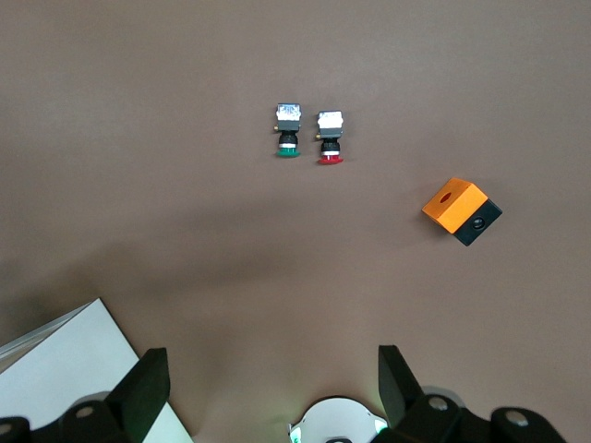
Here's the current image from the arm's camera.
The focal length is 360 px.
I want to know how far the spot at [396, 300] is from the camera.
[a] 63 cm
[b] 96 cm
a
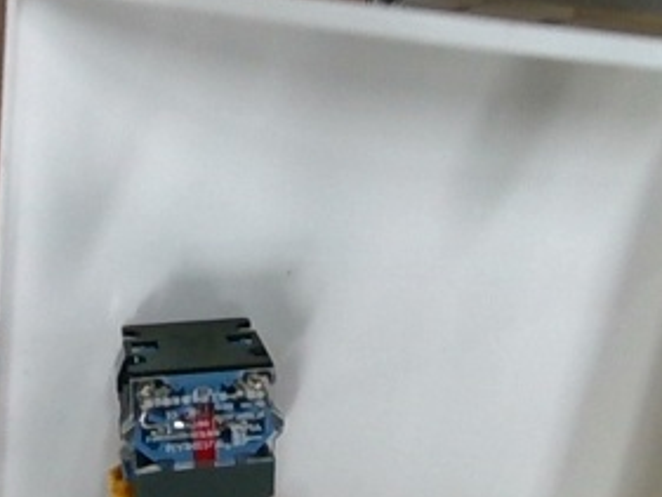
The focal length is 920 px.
I want to know how far the spot at [53, 206] is from the camera.
[a] 11 cm
[b] 20 cm
b
